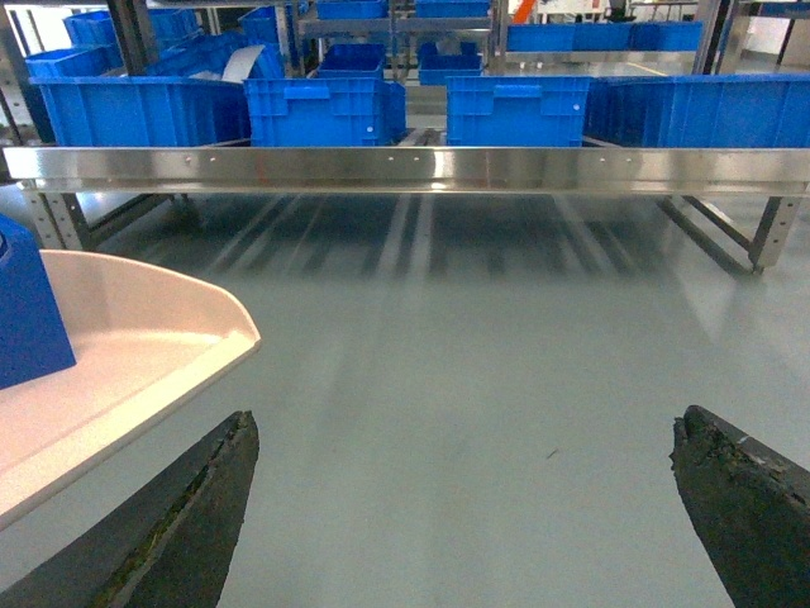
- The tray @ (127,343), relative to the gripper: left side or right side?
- left
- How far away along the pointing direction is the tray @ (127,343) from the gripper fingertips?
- 0.172 metres
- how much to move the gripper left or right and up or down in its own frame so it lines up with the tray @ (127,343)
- 0.182 metres to the left; 0.096 metres down
